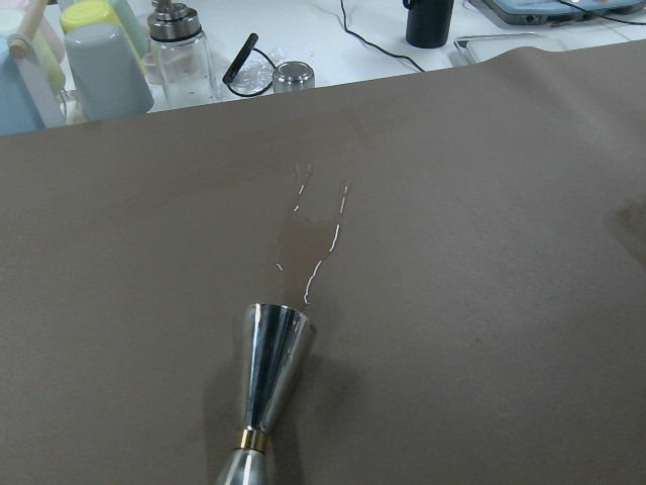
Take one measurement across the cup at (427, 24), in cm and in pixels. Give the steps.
Real size ≈ 6.8 cm
Edges: (407, 24), (449, 24)
Apparent size = 449 - 407 = 42 px
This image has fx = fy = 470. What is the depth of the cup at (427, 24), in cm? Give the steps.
Distance from the camera = focal length * real size / apparent size = 470 * 6.8 / 42 = 76.1 cm
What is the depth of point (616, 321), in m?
0.286
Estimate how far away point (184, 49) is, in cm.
47.6
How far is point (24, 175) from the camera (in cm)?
39.8
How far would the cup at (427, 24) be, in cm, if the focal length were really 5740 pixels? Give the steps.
Distance from the camera = focal length * real size / apparent size = 5740 * 6.8 / 42 = 929.3 cm
